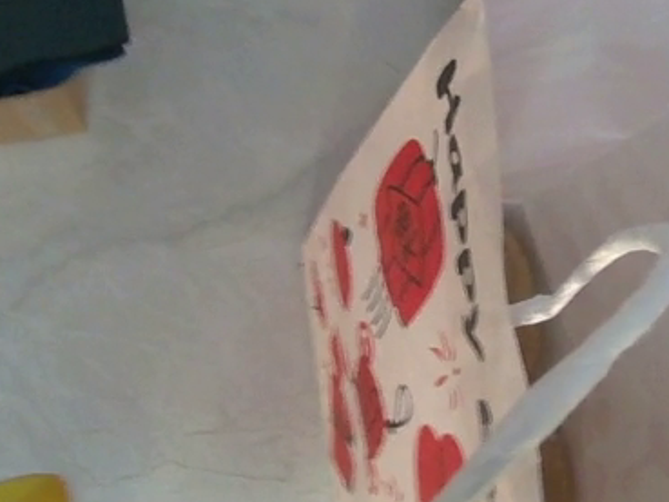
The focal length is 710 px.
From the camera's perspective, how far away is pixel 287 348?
1.275 feet

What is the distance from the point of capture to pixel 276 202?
1.329 ft

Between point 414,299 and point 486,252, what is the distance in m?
0.057

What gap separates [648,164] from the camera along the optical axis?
25.7 centimetres

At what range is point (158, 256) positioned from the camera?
39.0 cm

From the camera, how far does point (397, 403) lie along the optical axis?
0.225m

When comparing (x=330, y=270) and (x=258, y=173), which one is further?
(x=258, y=173)

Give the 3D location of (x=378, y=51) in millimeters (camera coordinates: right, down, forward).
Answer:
(27, -122, 434)

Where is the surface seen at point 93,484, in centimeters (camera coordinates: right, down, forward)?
(-12.0, 11.7, 36.1)

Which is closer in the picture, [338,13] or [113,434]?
[113,434]

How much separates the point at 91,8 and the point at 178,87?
0.084 m

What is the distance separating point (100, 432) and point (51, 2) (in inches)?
8.31

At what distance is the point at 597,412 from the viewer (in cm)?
33.4

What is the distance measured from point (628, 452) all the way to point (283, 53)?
286mm

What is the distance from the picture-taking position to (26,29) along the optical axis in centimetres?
33.6

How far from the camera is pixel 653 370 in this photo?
0.929ft

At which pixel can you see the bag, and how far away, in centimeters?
(666, 75), 21.6 centimeters

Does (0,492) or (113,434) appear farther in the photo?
(113,434)
